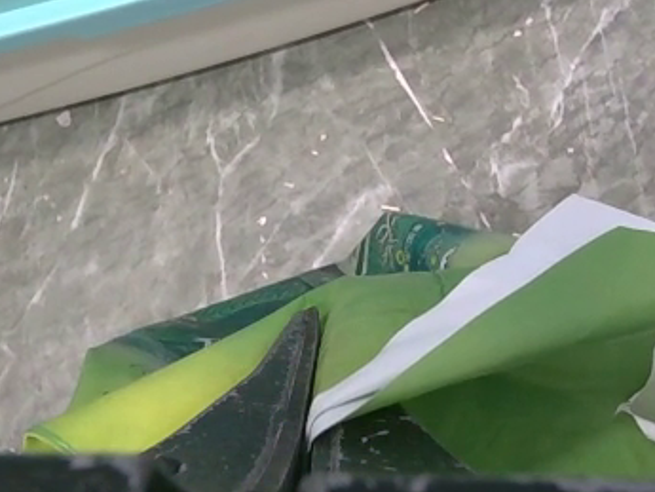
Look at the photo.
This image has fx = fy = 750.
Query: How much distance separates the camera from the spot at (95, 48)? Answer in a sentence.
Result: The distance between the lens and the spot at (95, 48) is 36.6 cm.
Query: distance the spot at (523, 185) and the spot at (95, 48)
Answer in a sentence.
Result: The straight-line distance between the spot at (523, 185) and the spot at (95, 48) is 22.2 cm.
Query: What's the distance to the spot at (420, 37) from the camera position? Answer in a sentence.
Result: The camera sees the spot at (420, 37) at a depth of 41.3 cm.
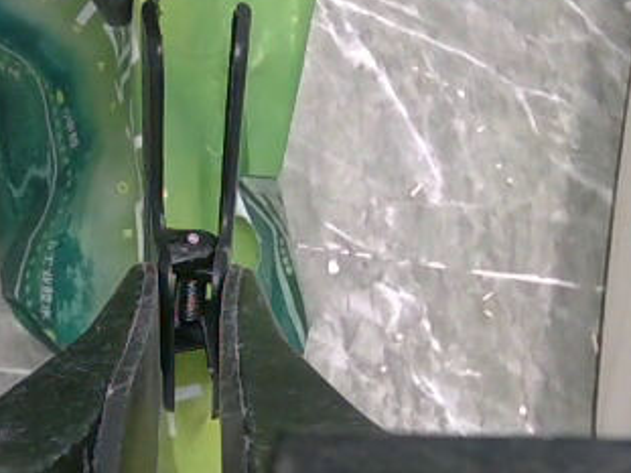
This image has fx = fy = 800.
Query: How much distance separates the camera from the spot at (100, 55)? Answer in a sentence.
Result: The distance between the lens and the spot at (100, 55) is 23.7 cm.
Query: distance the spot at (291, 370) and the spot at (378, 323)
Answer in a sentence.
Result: The straight-line distance between the spot at (291, 370) and the spot at (378, 323) is 32.2 cm.
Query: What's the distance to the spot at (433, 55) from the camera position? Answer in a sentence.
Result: The camera sees the spot at (433, 55) at a depth of 46.0 cm.
